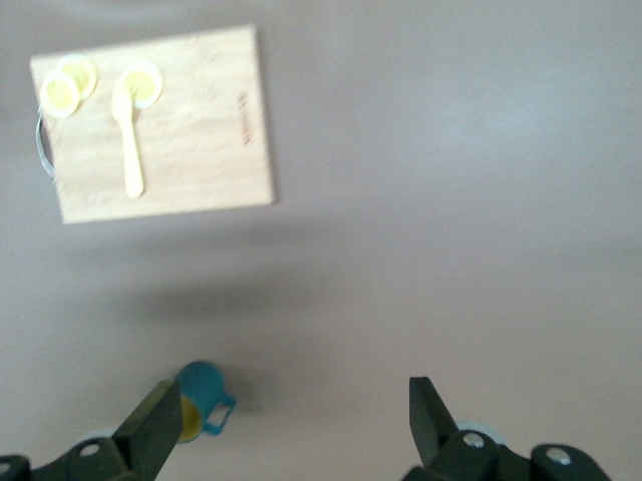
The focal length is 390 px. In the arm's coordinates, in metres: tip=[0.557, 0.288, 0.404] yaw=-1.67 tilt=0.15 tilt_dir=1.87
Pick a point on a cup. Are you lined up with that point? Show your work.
Cup: at (204, 395)
Going straight down, the gripper lands at: (353, 233)
Gap right in the picture ≈ -0.208 m
Gap up in the picture ≈ -0.223 m
Picture right, in the arm's axes = (cos(yaw), sin(yaw)) = (cos(-1.67), sin(-1.67)) = (-0.099, -0.995)
Picture up, in the arm's axes = (-sin(yaw), cos(yaw)) = (0.995, -0.099)
Move = gap right × picture right + gap up × picture up = -0.208 × (-0.099, -0.995) + (-0.223) × (0.995, -0.099) = (-0.201, 0.229) m
Target = tip + move = (0.557, 0.288) + (-0.201, 0.229) = (0.356, 0.517) m
Distance to move = √((-0.201)² + 0.229²) = 0.305 m
Lined up (within 0.02 m)? 0.305 ≥ 0.02, so no
